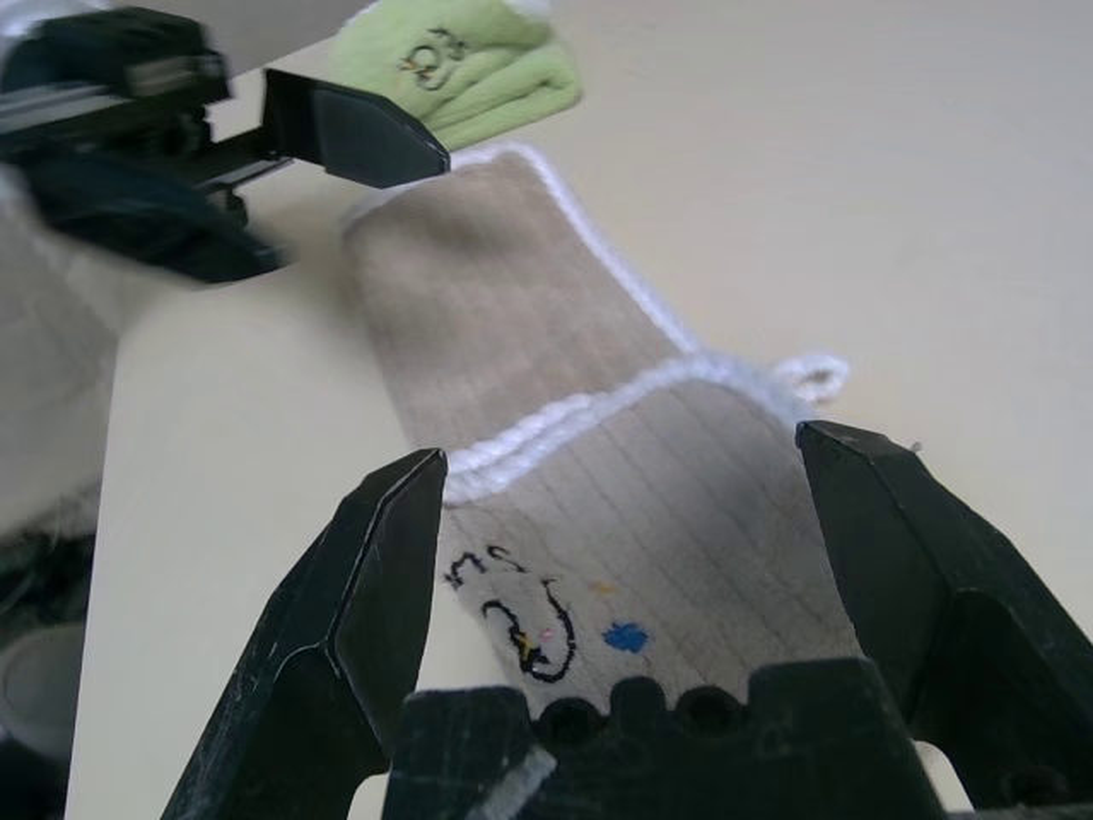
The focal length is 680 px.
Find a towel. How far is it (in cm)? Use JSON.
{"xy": [480, 69], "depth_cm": 40.8}
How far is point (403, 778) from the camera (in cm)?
6.0
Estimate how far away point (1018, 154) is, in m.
0.303
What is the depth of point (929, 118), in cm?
33.2
